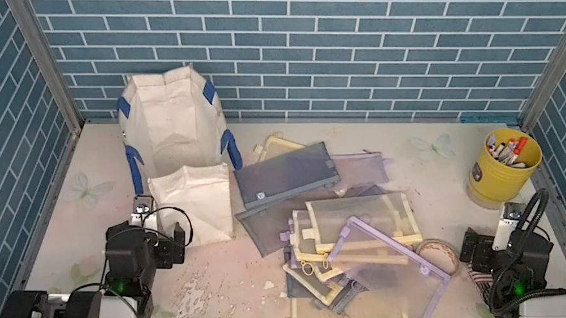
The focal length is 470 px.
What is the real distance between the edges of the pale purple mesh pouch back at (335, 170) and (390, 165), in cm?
13.2
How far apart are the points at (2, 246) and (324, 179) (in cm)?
68.2
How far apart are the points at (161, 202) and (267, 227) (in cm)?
25.6
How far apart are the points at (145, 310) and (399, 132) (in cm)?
78.4
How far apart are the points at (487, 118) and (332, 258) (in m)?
0.658
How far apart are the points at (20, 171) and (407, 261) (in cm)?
83.4
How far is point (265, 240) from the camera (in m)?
1.006
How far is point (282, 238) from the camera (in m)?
0.960
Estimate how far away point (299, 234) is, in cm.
94.4
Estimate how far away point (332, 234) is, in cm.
95.1
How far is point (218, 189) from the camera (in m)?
0.887
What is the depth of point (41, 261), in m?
0.973
